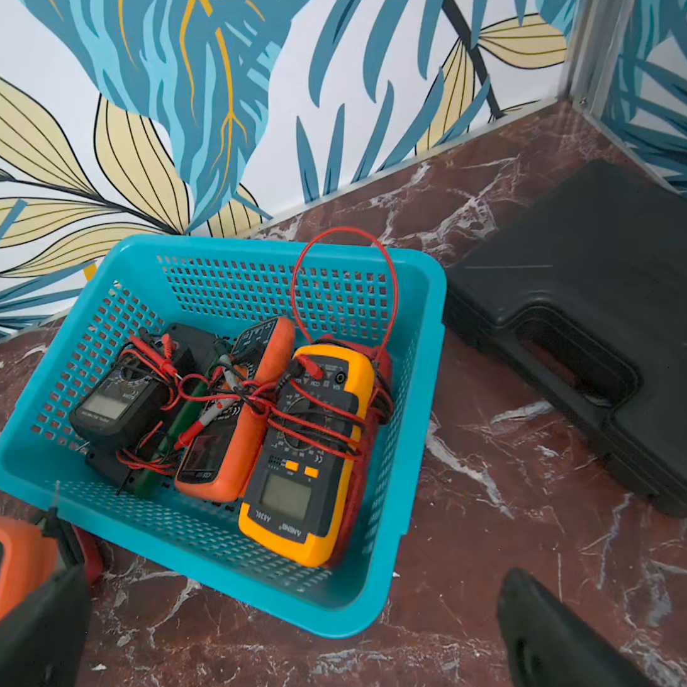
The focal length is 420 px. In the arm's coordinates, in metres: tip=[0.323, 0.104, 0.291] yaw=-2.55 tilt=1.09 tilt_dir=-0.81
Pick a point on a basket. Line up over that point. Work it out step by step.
Basket: pixel (267, 246)
Spot straight below the gripper: (400, 639)
Offset right in the picture ≈ -0.072 m
Offset up in the picture ≈ 0.286 m
Picture right, in the arm's axes = (cos(yaw), sin(yaw)) = (cos(-2.55), sin(-2.55)) = (-0.830, -0.558)
Picture up, in the arm's axes = (-sin(yaw), cos(yaw)) = (0.558, -0.830)
Move = offset right * picture right + offset up * picture up = -0.072 * (-0.830, -0.558) + 0.286 * (0.558, -0.830) = (0.219, -0.197) m
New position = tip + move = (0.323, 0.104) + (0.219, -0.197) = (0.542, -0.093) m
Length of the move = sqrt(0.219^2 + (-0.197)^2) = 0.295 m
Lined up before moving (within 0.02 m)? 0.295 >= 0.02, so no
